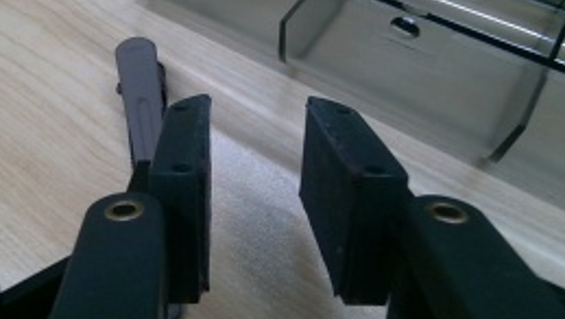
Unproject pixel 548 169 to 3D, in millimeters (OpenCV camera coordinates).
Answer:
(65, 2, 126)

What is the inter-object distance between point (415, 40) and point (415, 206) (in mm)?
43

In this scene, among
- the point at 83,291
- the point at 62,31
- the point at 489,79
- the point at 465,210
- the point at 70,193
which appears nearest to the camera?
the point at 83,291

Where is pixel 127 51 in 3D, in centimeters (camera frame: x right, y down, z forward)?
(-4.5, -3.1, 13.0)

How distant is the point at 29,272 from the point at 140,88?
5.5 cm

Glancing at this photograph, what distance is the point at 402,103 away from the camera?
0.127 metres

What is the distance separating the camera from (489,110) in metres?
0.110

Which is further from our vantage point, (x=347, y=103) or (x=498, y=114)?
(x=347, y=103)

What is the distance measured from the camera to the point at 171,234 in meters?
0.073

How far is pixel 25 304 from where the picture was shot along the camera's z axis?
2.33 inches

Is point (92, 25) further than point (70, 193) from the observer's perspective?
Yes

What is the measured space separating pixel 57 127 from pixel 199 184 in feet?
0.265

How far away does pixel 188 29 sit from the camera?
0.505 feet

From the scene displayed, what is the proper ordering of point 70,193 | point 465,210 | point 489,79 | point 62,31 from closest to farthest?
point 465,210 < point 489,79 < point 70,193 < point 62,31

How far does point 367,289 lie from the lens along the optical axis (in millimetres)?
81

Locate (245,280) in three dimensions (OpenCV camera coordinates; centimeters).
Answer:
(-0.9, 2.9, 11.5)

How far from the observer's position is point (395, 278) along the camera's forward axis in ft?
0.252

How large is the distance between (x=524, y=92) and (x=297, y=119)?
0.190 feet

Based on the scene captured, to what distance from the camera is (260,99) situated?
14.1 cm

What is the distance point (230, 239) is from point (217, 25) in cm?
6.4

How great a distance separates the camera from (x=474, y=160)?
0.133 m

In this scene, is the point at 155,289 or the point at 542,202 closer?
the point at 155,289
